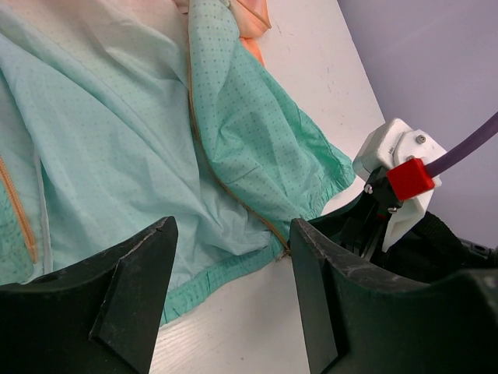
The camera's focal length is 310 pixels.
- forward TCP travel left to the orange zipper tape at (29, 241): 0.02 m
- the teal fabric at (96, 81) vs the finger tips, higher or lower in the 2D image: higher
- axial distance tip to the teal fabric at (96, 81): 0.14 m
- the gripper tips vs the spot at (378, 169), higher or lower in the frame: lower
